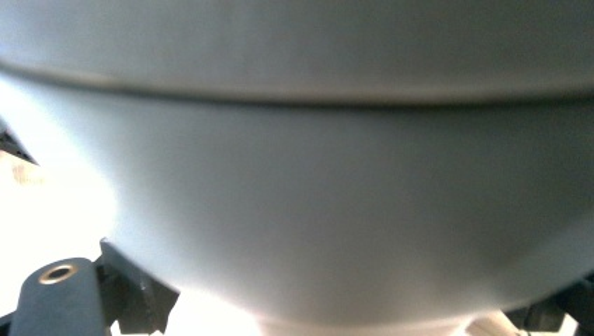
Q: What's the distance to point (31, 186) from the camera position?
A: 20.5 cm.
